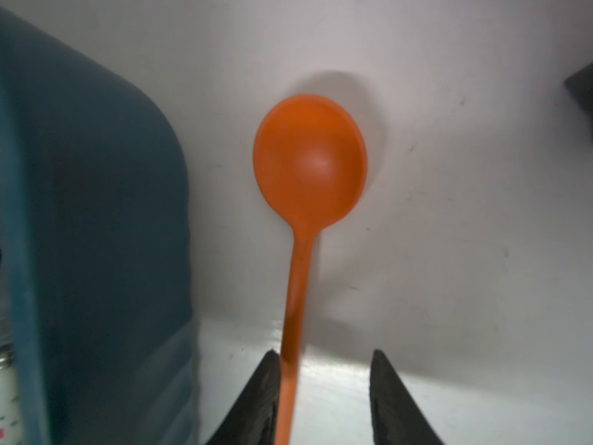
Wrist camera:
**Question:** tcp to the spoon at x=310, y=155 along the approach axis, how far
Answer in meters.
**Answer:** 0.019

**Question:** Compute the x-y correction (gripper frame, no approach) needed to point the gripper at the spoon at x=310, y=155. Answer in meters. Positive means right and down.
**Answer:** (-0.002, -0.069)

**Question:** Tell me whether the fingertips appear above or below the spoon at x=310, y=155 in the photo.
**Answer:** below

